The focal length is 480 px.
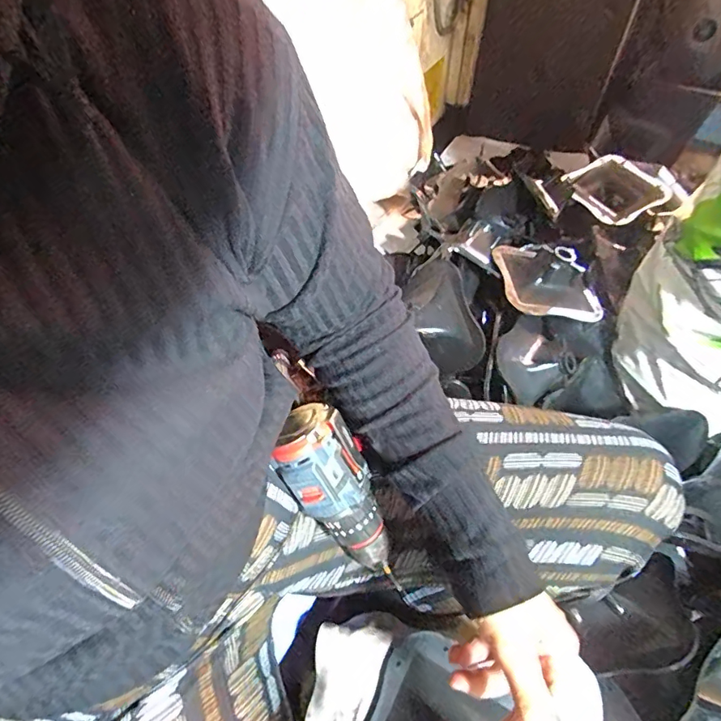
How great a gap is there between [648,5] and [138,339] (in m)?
1.818

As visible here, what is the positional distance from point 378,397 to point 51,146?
10.35 inches

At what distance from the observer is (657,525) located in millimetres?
386

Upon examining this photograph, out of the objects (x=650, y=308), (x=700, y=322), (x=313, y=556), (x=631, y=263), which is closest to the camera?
(x=313, y=556)

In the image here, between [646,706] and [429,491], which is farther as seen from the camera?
[646,706]

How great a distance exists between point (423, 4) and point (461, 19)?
0.848 ft

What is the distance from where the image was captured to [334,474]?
1.195 feet

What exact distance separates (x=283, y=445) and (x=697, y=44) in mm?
1778

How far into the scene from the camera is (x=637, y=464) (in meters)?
0.391

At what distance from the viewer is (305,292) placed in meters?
0.282

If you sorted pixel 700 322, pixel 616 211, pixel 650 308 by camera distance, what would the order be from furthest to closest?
pixel 616 211 > pixel 650 308 > pixel 700 322

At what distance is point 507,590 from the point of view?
0.302m

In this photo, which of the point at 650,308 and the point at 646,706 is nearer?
the point at 646,706

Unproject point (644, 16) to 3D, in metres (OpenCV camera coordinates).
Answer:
(0.818, -0.990, 1.433)

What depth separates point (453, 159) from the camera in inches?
58.89

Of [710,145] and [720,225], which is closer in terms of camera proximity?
[720,225]

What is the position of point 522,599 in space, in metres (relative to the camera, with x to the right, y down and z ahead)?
(0.103, 0.153, 0.300)

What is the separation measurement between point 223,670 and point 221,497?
0.610 feet

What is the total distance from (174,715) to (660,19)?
190.8 cm

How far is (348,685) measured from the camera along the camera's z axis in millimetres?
449

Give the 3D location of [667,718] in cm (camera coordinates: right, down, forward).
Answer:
(34.2, 40.0, 52.5)

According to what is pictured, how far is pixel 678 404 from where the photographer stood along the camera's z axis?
0.794 m

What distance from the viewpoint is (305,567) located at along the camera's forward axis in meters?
0.422
